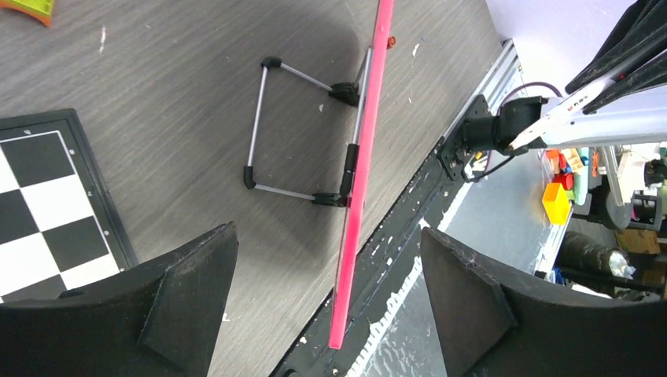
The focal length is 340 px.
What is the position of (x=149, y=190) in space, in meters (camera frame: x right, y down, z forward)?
(-0.175, 0.000, 0.322)

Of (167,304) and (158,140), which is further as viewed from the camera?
(158,140)

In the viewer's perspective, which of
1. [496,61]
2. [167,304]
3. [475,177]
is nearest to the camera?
[167,304]

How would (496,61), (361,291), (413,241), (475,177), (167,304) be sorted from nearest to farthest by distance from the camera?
(167,304) < (361,291) < (413,241) < (475,177) < (496,61)

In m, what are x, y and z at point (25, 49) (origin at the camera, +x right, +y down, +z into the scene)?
(-0.243, -0.112, 0.266)

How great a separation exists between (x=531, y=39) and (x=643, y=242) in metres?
4.558

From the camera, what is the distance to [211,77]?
1.171 ft

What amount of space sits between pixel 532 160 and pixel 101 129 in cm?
90.2

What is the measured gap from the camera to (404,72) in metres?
0.551

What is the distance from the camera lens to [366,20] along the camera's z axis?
49.5 centimetres

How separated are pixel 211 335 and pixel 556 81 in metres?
0.937

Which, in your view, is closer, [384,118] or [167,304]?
[167,304]

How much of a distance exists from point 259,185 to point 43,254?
0.647ft

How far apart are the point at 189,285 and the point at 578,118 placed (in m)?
0.559

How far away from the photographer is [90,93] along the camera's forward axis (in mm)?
292

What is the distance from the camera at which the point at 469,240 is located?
0.675 m

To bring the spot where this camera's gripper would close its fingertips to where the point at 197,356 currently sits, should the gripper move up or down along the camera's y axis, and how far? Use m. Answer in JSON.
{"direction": "down", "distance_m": 0.034}

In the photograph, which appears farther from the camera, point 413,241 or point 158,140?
point 413,241

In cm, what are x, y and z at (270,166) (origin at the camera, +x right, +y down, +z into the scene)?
(-7.3, -2.8, 40.1)

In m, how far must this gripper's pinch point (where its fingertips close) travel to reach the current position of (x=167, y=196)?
0.243

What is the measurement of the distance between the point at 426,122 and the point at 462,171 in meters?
0.134

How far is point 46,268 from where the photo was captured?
0.852 feet

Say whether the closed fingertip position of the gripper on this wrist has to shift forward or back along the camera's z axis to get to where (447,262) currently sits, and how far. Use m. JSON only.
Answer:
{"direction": "back", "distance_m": 0.037}

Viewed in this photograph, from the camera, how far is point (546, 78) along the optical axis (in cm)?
80.4

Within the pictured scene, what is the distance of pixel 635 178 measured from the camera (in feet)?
4.185

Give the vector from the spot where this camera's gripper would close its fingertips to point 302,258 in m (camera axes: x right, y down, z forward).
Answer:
(-0.036, 0.068, 0.280)

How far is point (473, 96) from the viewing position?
0.684m
